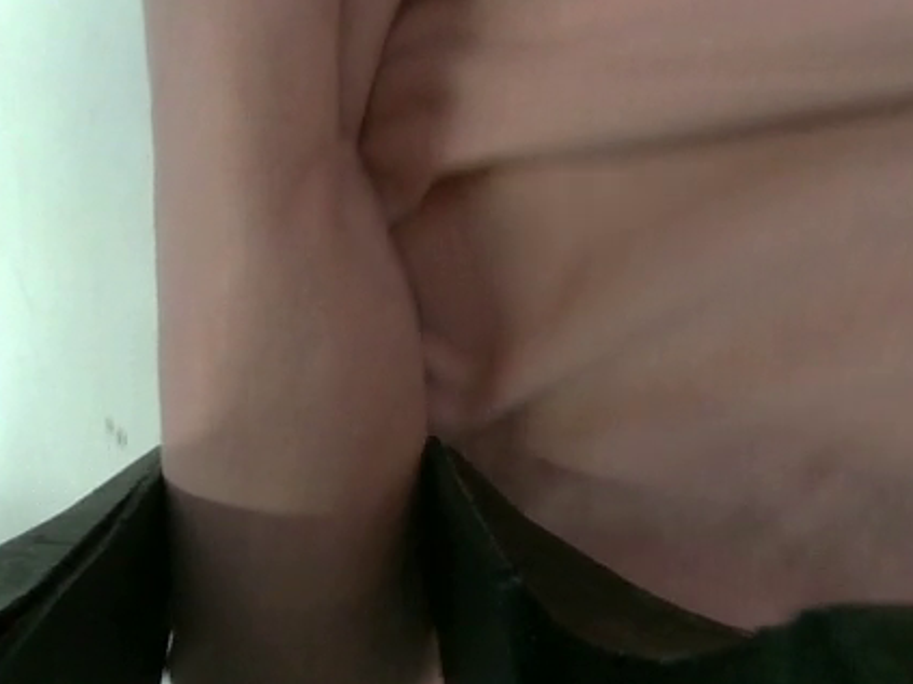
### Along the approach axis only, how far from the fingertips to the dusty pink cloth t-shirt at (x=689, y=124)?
About 0.6in, forward only.

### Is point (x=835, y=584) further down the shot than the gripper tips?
Yes.

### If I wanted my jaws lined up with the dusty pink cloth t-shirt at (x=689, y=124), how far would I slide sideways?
Roughly 2.1in right for the dusty pink cloth t-shirt at (x=689, y=124).

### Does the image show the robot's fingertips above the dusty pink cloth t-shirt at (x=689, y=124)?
No.

